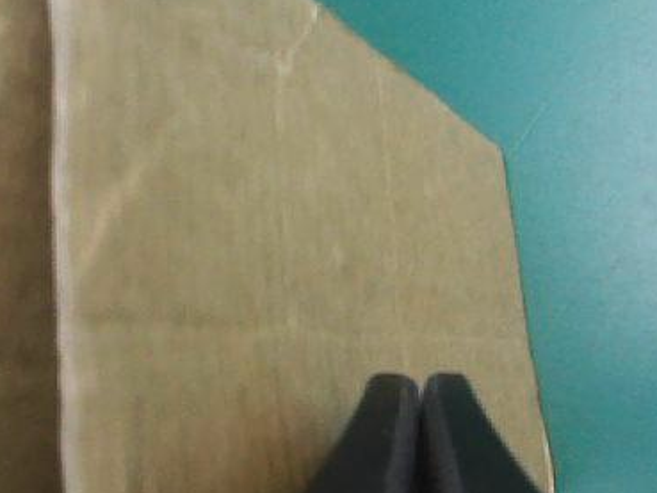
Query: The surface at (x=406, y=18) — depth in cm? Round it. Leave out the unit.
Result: 27
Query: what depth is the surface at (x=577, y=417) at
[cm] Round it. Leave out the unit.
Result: 24
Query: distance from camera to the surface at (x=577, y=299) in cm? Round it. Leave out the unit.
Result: 24
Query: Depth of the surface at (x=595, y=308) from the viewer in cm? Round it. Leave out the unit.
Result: 24
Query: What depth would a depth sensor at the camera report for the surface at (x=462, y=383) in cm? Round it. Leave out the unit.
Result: 11
